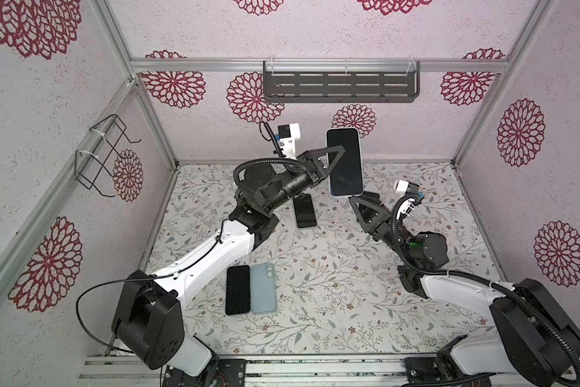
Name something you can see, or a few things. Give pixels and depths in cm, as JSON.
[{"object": "black phone removed from case", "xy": [238, 278], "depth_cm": 91.0}, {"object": "black phone", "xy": [305, 213], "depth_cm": 106.4}]
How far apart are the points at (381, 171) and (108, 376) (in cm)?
107.4
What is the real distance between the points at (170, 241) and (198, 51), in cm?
61.5
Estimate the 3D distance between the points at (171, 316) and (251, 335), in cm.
45.9
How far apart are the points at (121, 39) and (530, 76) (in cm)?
120.4
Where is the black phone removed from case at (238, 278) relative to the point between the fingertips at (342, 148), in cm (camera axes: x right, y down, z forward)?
-28.1, 35.6, 26.0
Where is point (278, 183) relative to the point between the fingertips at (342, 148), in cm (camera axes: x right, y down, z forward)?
-13.1, 7.7, -8.4
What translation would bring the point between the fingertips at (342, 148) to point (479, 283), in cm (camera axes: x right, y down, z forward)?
22.9, 25.6, -11.4
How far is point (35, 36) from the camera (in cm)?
62.4
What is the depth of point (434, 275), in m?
0.611
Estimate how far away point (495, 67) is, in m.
0.952
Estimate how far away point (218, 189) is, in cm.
114.8
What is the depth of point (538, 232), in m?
0.870
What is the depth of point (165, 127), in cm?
114.1
